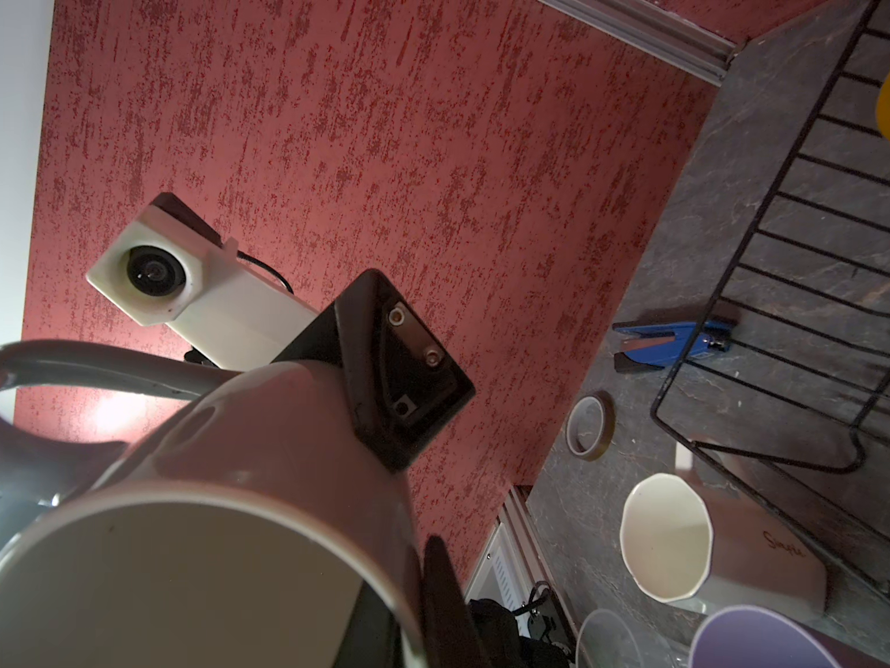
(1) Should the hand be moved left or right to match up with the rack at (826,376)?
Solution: Right, I think.
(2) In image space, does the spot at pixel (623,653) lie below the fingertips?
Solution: Yes.
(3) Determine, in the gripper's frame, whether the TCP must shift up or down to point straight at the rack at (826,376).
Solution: Shift down.
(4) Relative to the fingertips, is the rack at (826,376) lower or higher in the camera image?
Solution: The rack at (826,376) is higher in the camera image.
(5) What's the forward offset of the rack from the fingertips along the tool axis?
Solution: That'd be 186 mm.
